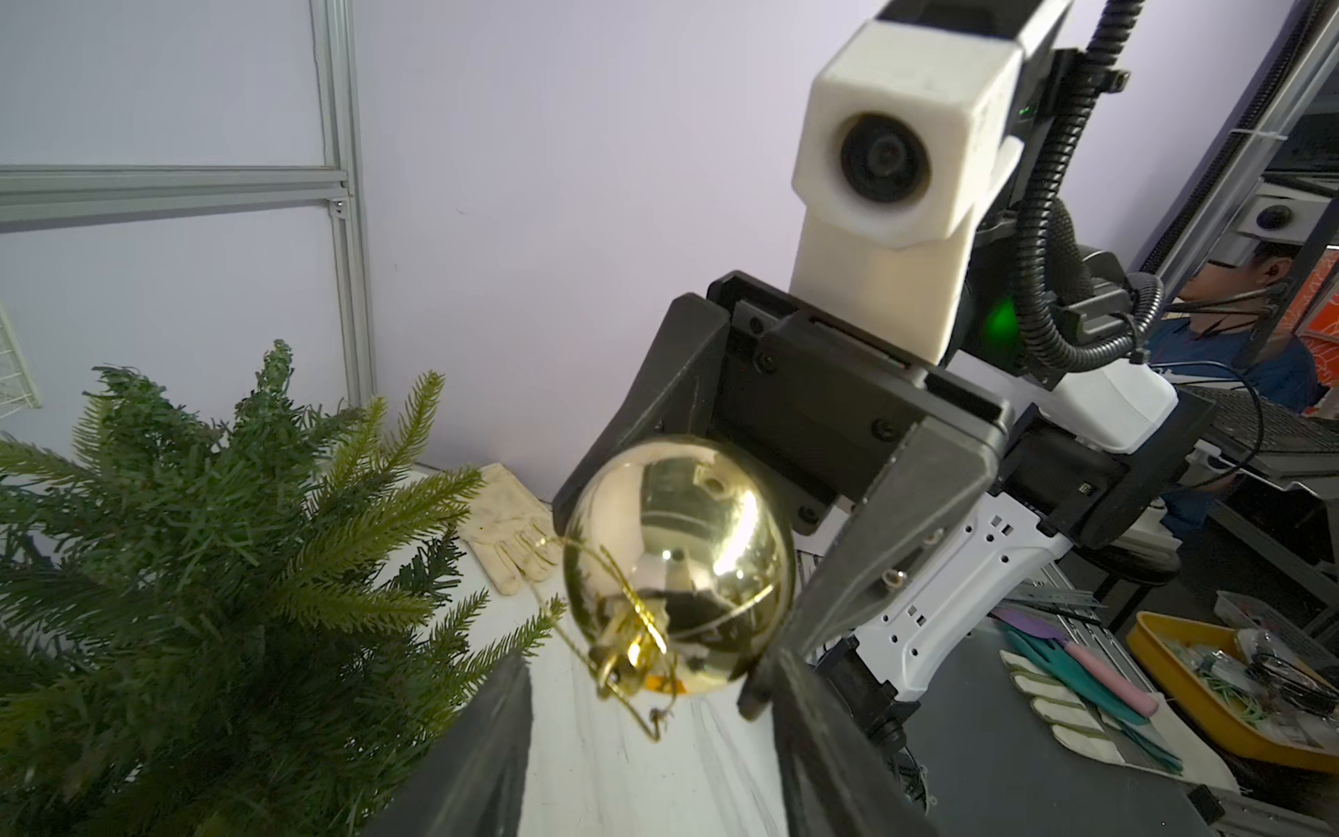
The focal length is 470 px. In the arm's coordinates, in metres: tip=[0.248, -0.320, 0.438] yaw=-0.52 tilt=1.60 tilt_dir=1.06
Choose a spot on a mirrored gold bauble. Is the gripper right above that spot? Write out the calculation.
Mirrored gold bauble: at (676, 545)
Where the gripper would land: (659, 678)
Offset right in the picture ≈ -0.001 m
Offset up in the picture ≈ 0.013 m
Picture right, in the arm's axes = (cos(yaw), sin(yaw)) = (cos(-0.52), sin(-0.52)) = (0.868, -0.497)
Picture up, in the arm's axes = (-sin(yaw), cos(yaw)) = (0.497, 0.868)
Move = offset right * picture right + offset up * picture up = -0.001 * (0.868, -0.497) + 0.013 * (0.497, 0.868) = (0.006, 0.012) m
Target = tip + move = (0.248, -0.320) + (0.006, 0.012) = (0.254, -0.308) m
Length of the move = sqrt(0.006^2 + 0.012^2) = 0.013 m
Lined up (within 0.02 m)? 0.013 < 0.02, so yes
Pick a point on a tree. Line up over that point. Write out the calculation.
Tree: at (202, 623)
Where the gripper would land: (659, 678)
Offset right in the picture ≈ -0.174 m
Offset up in the picture ≈ 0.078 m
Picture right, in the arm's axes = (cos(yaw), sin(yaw)) = (cos(-0.52), sin(-0.52)) = (0.868, -0.497)
Picture up, in the arm's axes = (-sin(yaw), cos(yaw)) = (0.497, 0.868)
Move = offset right * picture right + offset up * picture up = -0.174 * (0.868, -0.497) + 0.078 * (0.497, 0.868) = (-0.112, 0.154) m
Target = tip + move = (0.248, -0.320) + (-0.112, 0.154) = (0.136, -0.166) m
Length of the move = sqrt((-0.112)^2 + 0.154^2) = 0.190 m
Already lined up (within 0.02 m)? 0.190 >= 0.02, so no
